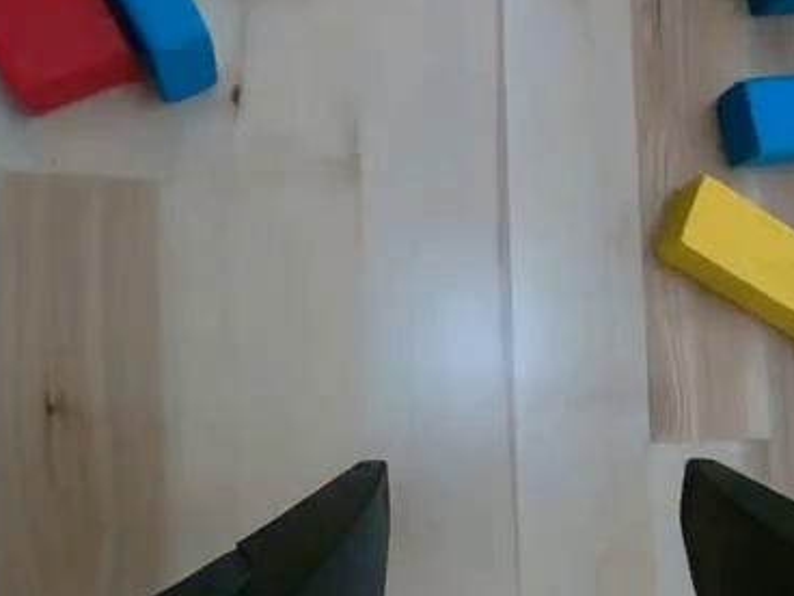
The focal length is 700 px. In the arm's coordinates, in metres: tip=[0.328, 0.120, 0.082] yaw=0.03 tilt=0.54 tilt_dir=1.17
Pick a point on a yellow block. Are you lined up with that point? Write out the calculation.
Yellow block: at (771, 266)
Where the gripper would land: (427, 480)
Gap right in the image ≈ 0.103 m
Gap up in the image ≈ 0.064 m
Image right, in the arm's axes = (cos(yaw), sin(yaw)) = (cos(0.03), sin(0.03)) = (1.000, 0.030)
Image up, in the arm's axes = (-sin(yaw), cos(yaw)) = (-0.030, 1.000)
Move = gap right * image right + gap up * image up = 0.103 * (1.000, 0.030) + 0.064 * (-0.030, 1.000) = (0.101, 0.067) m
New position = tip + move = (0.328, 0.120) + (0.101, 0.067) = (0.429, 0.187) m
Length of the move = sqrt(0.101^2 + 0.067^2) = 0.121 m
Lined up (within 0.02 m)? 0.121 >= 0.02, so no
